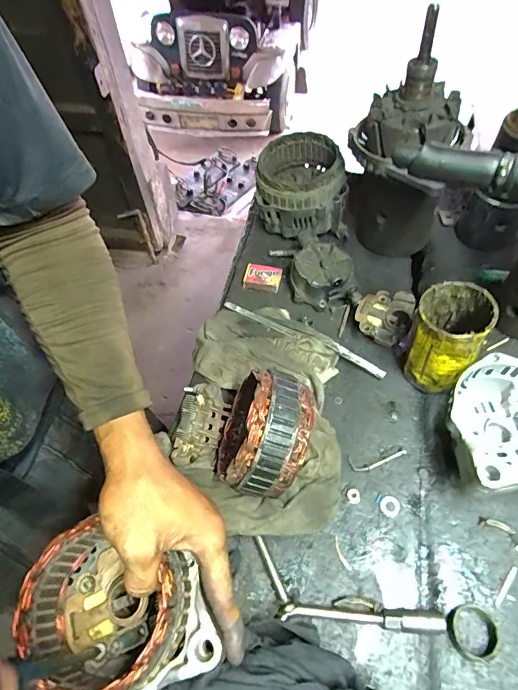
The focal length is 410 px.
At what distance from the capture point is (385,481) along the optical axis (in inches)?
16.80

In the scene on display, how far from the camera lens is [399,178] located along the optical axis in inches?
18.80

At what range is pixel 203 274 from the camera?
1861mm

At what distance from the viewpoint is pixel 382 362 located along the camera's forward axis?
0.51 metres

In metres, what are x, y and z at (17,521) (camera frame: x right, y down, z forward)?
(-0.281, 0.205, 0.474)

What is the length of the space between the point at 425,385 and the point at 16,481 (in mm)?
461

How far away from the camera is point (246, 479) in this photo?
0.35 metres

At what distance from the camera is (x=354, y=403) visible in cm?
48.4

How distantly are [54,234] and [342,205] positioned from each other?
42.4 centimetres

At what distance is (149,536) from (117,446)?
0.07 metres

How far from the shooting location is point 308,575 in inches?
15.11

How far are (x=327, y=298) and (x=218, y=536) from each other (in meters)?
0.36

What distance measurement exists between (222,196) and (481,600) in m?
2.13

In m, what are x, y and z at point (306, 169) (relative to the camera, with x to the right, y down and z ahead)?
(0.080, -0.299, 0.694)

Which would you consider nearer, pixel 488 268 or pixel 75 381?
pixel 75 381

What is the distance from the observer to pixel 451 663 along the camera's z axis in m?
0.34

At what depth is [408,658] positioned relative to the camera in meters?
0.35

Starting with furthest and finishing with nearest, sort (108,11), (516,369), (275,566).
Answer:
(108,11) → (516,369) → (275,566)

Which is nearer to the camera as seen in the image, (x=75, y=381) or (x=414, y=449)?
(x=75, y=381)

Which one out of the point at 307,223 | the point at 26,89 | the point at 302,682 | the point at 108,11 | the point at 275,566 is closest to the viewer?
the point at 26,89

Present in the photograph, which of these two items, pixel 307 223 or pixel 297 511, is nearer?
pixel 297 511

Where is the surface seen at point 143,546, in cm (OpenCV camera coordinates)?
(-7.6, 13.2, 26.8)

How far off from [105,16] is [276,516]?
151.9cm
